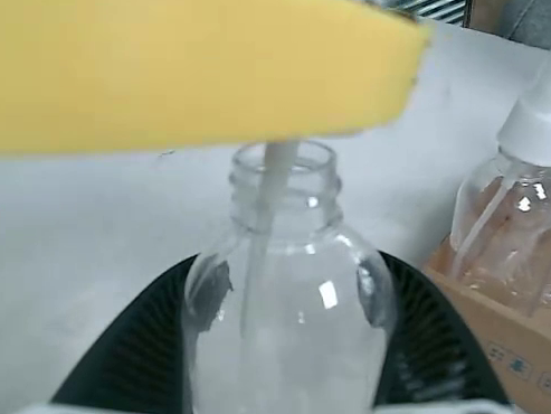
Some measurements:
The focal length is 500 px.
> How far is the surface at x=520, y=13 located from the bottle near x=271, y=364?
Approx. 21 inches.
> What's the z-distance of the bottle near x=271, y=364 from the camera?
Approx. 4 inches.
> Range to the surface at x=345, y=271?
Approx. 4 inches.
